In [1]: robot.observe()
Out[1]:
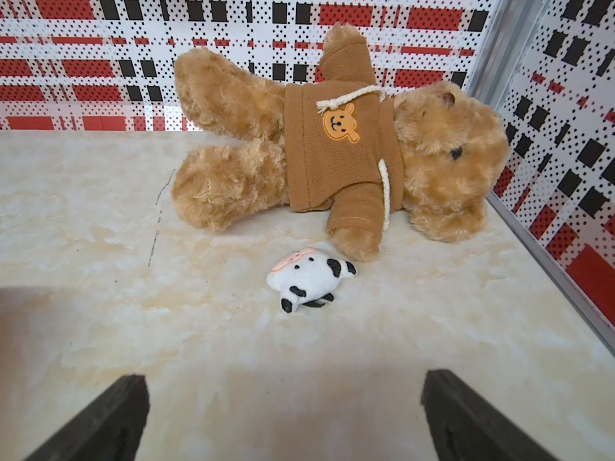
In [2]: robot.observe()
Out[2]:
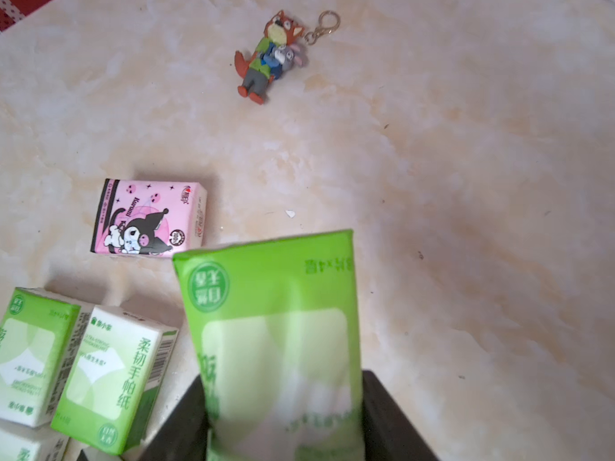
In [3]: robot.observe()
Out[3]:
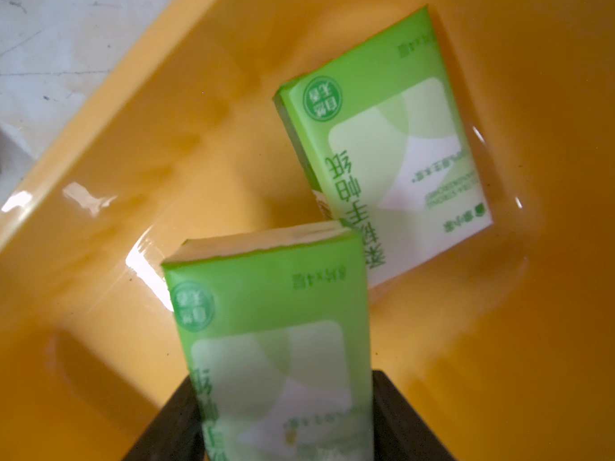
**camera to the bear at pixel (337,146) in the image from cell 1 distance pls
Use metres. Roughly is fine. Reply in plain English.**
The camera is 0.27 m from the bear at pixel (337,146) in the image from cell 1.

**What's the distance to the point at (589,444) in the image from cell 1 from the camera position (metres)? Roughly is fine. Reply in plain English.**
Somewhere near 0.20 m.

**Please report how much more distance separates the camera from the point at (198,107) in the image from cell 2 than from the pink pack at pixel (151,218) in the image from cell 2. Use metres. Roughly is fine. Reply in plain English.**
It's 0.05 m deeper.

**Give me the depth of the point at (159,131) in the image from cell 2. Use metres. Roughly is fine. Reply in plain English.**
The point at (159,131) in the image from cell 2 sits about 0.25 m away.

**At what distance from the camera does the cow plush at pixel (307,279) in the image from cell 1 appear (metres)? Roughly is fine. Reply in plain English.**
0.23 m from the camera.

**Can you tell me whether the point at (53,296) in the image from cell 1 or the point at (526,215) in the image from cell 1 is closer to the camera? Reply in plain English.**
The point at (53,296) in the image from cell 1, I think.

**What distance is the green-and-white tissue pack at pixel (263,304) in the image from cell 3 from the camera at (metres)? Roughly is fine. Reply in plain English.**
Its depth is about 0.08 m.

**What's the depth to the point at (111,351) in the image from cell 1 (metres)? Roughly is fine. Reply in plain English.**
It's about 0.20 m away.

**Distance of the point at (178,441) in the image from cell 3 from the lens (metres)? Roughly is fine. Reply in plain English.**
Its depth is about 0.07 m.

